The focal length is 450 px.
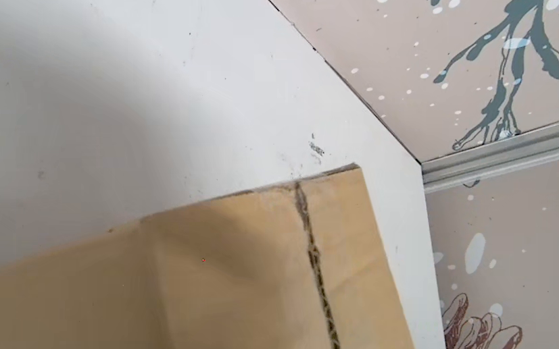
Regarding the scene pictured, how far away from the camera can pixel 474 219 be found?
0.838 meters

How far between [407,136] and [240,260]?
756 mm

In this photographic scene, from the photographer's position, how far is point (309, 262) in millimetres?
151

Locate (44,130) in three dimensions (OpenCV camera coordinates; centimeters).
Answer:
(-14.3, -2.5, 25.6)

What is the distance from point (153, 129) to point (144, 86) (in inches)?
1.28

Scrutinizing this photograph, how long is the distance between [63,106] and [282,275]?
0.204 meters

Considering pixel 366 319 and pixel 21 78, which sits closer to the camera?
pixel 366 319

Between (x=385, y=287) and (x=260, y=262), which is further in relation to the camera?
(x=385, y=287)

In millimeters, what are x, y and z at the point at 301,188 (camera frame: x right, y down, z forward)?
(6, 4, 158)

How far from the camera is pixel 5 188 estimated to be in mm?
228

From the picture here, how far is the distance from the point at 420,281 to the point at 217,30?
0.453 m

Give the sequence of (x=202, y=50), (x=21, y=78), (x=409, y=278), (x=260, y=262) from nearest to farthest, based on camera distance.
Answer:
(x=260, y=262)
(x=21, y=78)
(x=202, y=50)
(x=409, y=278)

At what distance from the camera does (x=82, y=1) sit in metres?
0.303

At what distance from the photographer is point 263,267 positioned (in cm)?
13.1

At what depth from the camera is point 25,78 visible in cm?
25.3

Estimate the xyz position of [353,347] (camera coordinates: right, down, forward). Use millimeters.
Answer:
(23, 54, 161)

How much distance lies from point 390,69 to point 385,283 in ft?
1.826

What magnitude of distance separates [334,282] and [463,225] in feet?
2.444

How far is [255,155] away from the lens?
1.432 ft

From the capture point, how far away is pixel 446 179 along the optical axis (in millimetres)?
889

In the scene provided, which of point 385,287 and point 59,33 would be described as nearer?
point 385,287

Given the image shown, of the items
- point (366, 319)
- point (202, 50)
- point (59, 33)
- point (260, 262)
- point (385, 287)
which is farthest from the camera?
point (202, 50)

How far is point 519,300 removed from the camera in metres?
0.751
